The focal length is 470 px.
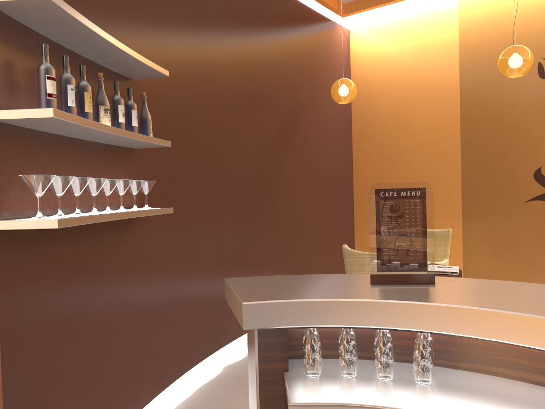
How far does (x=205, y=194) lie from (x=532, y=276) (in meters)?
4.03

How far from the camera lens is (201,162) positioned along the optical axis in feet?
13.0

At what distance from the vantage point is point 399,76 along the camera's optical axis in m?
6.41

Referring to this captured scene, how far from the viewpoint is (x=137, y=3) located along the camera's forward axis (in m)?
3.12

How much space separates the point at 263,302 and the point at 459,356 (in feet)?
2.44

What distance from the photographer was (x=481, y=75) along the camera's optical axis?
5776 mm

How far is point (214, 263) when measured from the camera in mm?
4156

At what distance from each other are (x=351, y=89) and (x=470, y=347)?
407 cm

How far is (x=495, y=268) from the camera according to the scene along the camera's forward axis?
5.77m

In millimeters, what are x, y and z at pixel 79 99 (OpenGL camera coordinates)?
(-920, 497, -2245)

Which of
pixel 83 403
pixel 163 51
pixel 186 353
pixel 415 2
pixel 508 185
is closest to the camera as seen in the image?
pixel 83 403

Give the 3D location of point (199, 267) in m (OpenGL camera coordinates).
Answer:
(-0.60, -0.52, -3.92)

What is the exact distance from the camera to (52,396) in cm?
218

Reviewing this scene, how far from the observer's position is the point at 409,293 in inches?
68.7

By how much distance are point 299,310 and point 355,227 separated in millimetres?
5314

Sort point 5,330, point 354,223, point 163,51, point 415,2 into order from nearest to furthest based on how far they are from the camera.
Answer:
1. point 5,330
2. point 163,51
3. point 415,2
4. point 354,223

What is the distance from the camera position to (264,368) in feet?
5.76

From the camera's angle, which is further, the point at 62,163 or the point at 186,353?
the point at 186,353

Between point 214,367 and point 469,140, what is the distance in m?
4.12

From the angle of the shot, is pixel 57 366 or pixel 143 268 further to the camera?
pixel 143 268

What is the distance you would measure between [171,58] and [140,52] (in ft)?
1.45

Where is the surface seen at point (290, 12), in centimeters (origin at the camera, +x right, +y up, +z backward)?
(22, 226, -557)
